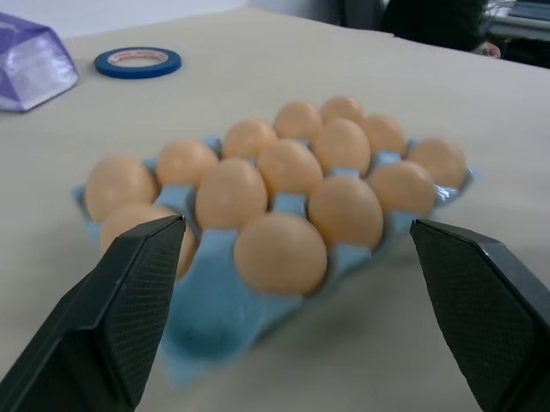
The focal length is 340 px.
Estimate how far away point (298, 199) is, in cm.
18.6
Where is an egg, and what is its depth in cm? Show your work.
Position in the image: (279, 252)
Endpoints: (234, 254), (326, 254)
Span in the image = 326 − 234 = 92 px
Real span ≈ 4.1 cm
Distance = focal length × real span / span in the image = 340 × 4.1 / 92 = 15.2 cm
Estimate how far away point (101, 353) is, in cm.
5.8
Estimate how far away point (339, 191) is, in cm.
17.3
